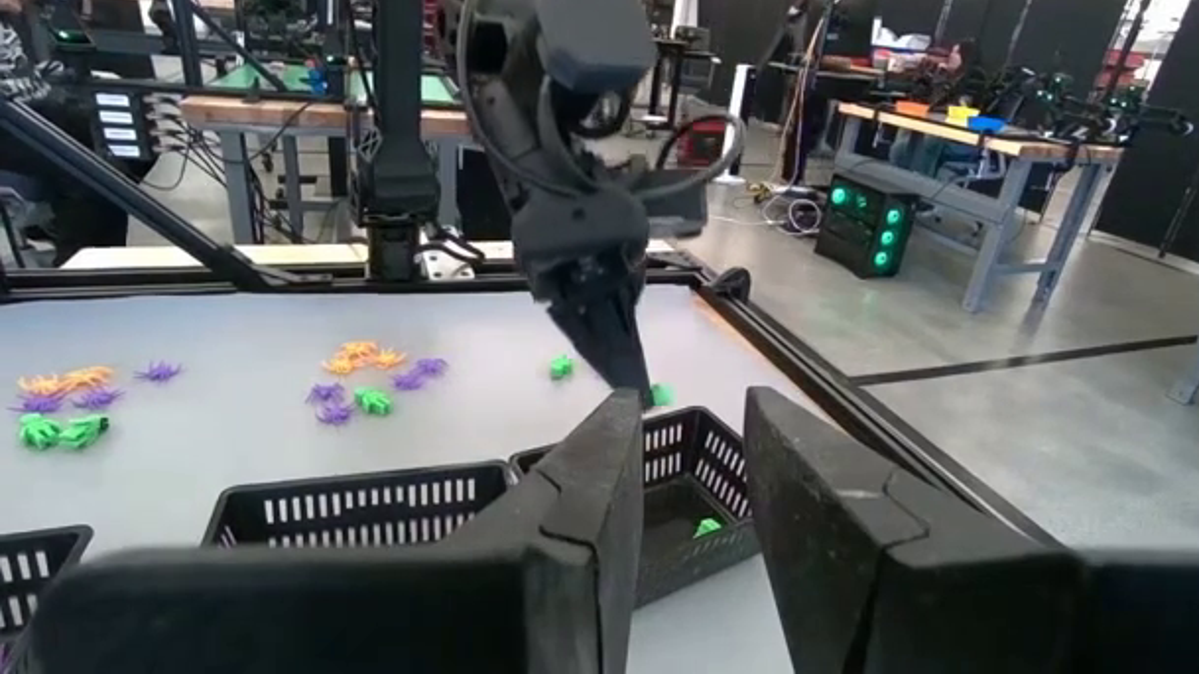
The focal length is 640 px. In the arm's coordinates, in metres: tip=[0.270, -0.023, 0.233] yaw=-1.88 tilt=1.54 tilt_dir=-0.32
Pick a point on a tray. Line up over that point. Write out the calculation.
Tray: pixel (694, 448)
Spot straight below the gripper: below the picture
Gap right in the picture ≈ 0.056 m
Gap up in the picture ≈ 0.301 m
Picture right, in the arm's axes = (cos(yaw), sin(yaw)) = (cos(-1.88), sin(-1.88)) = (-0.304, -0.953)
Picture up, in the arm's axes = (-sin(yaw), cos(yaw)) = (0.953, -0.304)
Move = gap right · picture right + gap up · picture up = 0.056 · (-0.304, -0.953) + 0.301 · (0.953, -0.304) = (0.270, -0.145) m
New position = tip + move = (0.270, -0.023) + (0.270, -0.145) = (0.540, -0.168) m
Distance to move = √(0.270² + (-0.145)²) = 0.306 m
Lined up before moving (within 0.02 m)? 0.306 ≥ 0.02, so no
